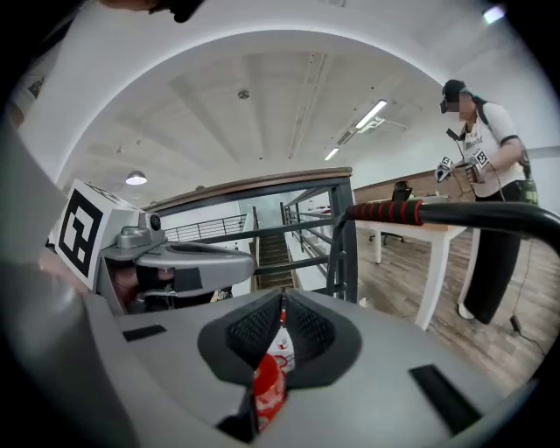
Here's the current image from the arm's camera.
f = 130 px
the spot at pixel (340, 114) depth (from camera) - 9.6 ft
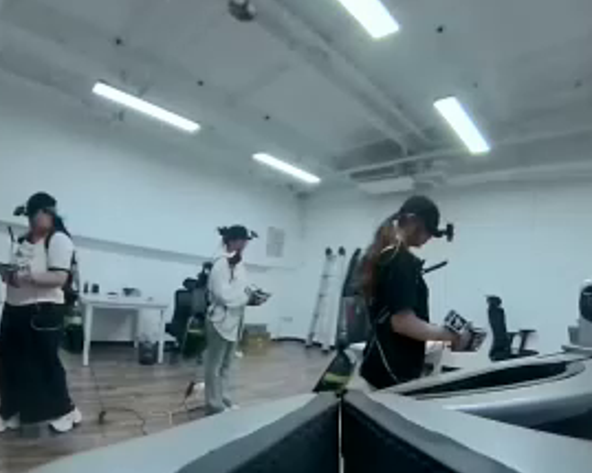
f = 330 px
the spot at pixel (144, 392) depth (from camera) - 9.4 ft
